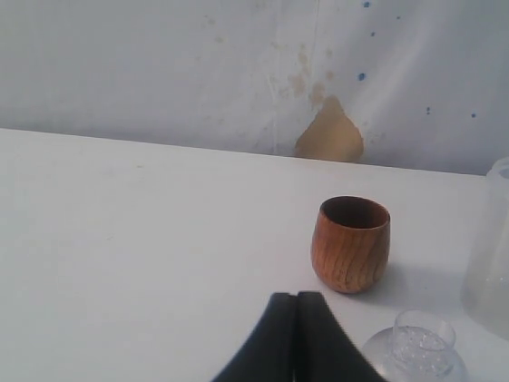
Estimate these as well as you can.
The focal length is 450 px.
Query: In a per-half count of items, which half's total, right or left, does the wooden cup not add to?
Result: Left.
Query: Say someone nudges the wooden cup straight toward the middle of the picture. Would it slide right or left?
Result: Left.
